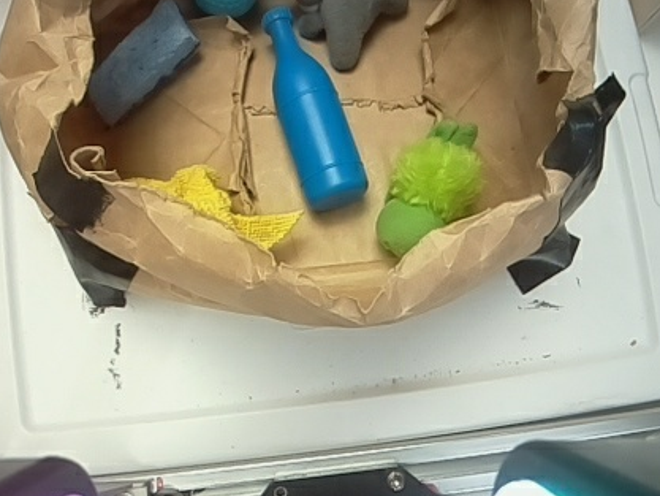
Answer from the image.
<question>So how far away from us is the blue bottle in this picture?</question>
<answer>Approx. 272 mm</answer>
<question>The spot at [219, 132] and the spot at [27, 59]: which one is nearer to the camera?</question>
<answer>The spot at [27, 59]</answer>
<question>how far away is the green plush toy from the camera in this shot</question>
<answer>Approx. 260 mm</answer>
<question>Is there a white board in this image? True or false?</question>
<answer>True</answer>
